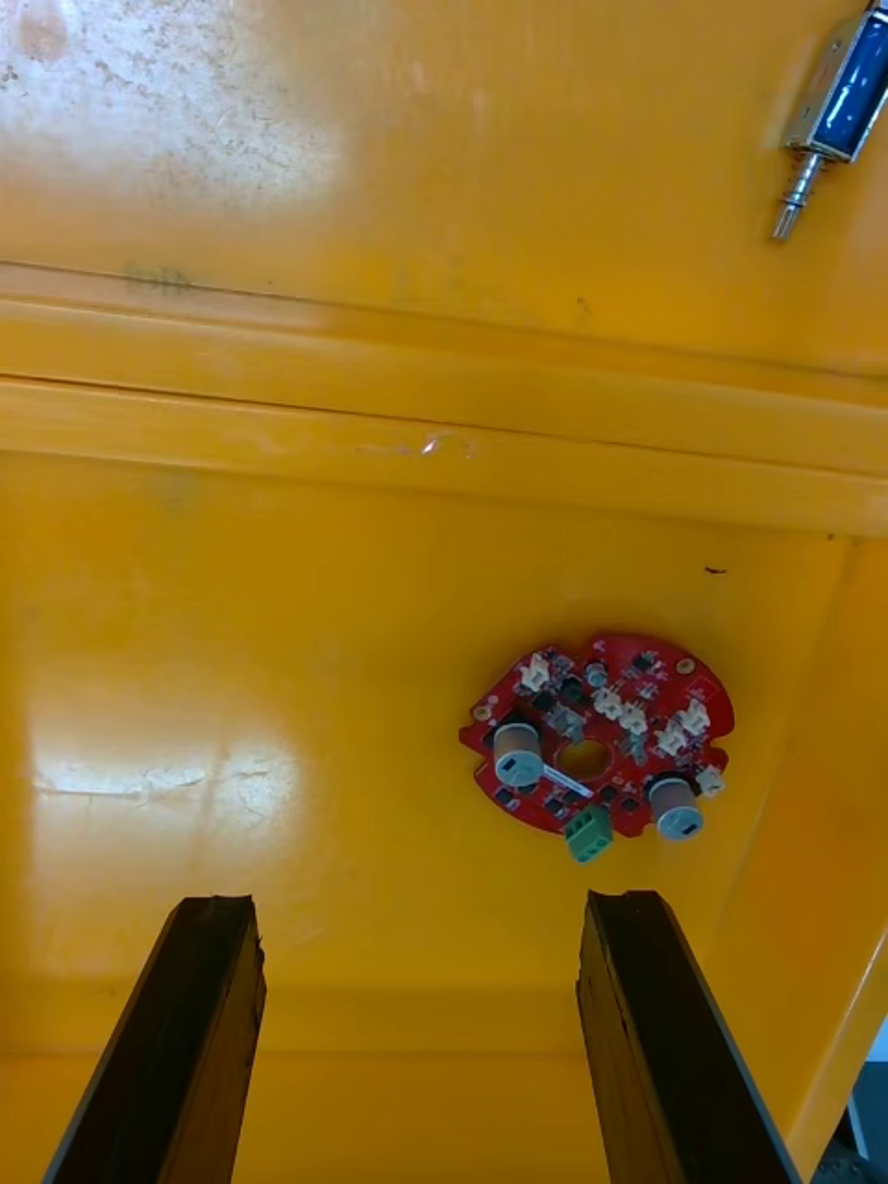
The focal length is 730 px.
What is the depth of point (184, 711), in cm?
24.9
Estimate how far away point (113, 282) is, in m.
0.20
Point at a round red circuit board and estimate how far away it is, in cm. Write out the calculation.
Pixel: (646, 709)
Edge pixels: (465, 727), (711, 740)
Span in pixels = sqrt((711 - 465)^2 + (740 - 727)^2) = 246 px
Physical span: about 8.6 cm
Depth = focal length * physical span / span in pixels = 730 * 8.6 / 246 = 25.5 cm
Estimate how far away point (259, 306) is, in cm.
20.1
